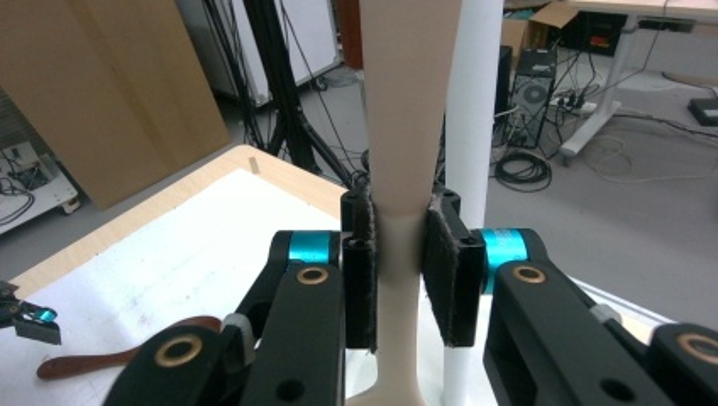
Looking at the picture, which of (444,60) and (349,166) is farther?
(349,166)

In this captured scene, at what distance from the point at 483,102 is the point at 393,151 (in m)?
0.07

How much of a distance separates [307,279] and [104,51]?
6.203 feet

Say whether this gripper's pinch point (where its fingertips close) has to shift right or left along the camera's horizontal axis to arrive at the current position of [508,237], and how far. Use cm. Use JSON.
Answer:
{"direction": "right", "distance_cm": 2.5}

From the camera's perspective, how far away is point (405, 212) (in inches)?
3.61

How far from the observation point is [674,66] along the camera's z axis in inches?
79.25

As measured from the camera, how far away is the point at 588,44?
91.89 inches

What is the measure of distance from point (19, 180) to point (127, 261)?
181.1 centimetres

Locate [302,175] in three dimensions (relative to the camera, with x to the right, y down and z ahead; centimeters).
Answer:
(-10.1, -4.7, 65.0)

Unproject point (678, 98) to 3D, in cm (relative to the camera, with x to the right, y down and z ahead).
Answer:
(156.1, -50.4, 178.9)

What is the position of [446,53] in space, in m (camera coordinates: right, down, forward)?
(0.017, -0.029, 0.071)

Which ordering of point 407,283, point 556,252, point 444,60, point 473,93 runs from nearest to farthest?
point 444,60, point 407,283, point 473,93, point 556,252

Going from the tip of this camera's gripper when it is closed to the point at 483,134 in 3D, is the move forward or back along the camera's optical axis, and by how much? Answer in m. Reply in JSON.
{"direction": "forward", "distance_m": 0.034}

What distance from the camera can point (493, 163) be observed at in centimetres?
160.5

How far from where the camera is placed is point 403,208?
0.09 m

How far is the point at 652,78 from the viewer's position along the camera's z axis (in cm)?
198.0

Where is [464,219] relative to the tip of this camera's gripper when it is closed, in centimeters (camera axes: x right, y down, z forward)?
(4.0, 0.1, 5.8)

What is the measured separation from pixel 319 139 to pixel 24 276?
1.14 meters

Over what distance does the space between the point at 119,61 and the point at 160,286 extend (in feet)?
4.92

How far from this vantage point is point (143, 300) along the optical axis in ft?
1.54

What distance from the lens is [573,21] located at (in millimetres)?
2308

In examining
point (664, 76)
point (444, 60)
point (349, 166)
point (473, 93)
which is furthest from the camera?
point (664, 76)

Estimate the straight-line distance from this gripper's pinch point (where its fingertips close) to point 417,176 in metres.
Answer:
0.03

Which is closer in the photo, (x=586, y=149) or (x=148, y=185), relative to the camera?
(x=586, y=149)

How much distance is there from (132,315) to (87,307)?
7.6 cm

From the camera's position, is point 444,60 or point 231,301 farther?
point 231,301

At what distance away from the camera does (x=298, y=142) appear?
155.2cm
